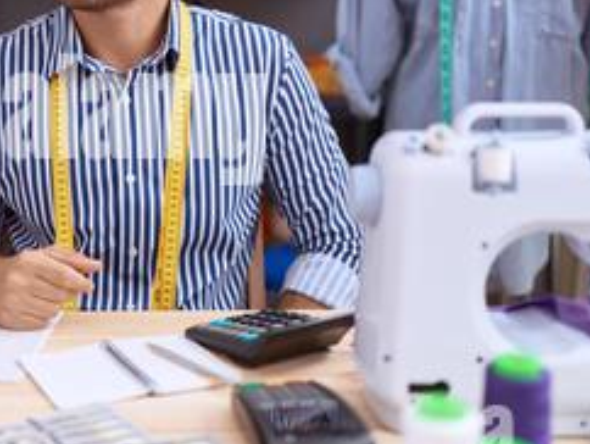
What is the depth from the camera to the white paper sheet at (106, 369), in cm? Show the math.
Edge pixels: (49, 401), (211, 378)
Physical size parallel to the image plane ≈ 18.3 cm
Apparent size = √((211 − 49)² + (401 − 378)²) = 164 px
Focal length ≈ 1180 px
Distance from the camera = focal length × physical size ÷ apparent size = 1180 × 18.3 ÷ 164 = 131.7 cm
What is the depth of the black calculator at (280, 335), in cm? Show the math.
Edge pixels: (199, 345), (354, 315)
Physical size parallel to the image plane ≈ 18.6 cm
Apparent size = √((354 − 199)² + (345 − 315)²) = 158 px
Distance from the camera = focal length × physical size ÷ apparent size = 1180 × 18.6 ÷ 158 = 138.9 cm
